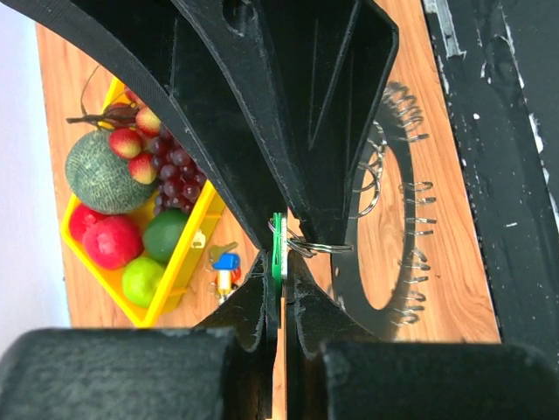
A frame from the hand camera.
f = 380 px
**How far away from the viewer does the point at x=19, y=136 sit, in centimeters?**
The point at x=19, y=136 sits about 73.0 cm away.

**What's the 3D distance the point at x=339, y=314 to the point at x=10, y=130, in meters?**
I'd say 0.838 m.

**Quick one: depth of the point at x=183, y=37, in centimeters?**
The camera is 12.2 cm from the point at x=183, y=37.

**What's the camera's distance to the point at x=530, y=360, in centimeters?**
Maybe 3.4 cm.

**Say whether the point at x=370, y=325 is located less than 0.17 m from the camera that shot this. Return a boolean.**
false

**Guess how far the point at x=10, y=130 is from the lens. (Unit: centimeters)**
The camera is 71.6 cm from the point at x=10, y=130.

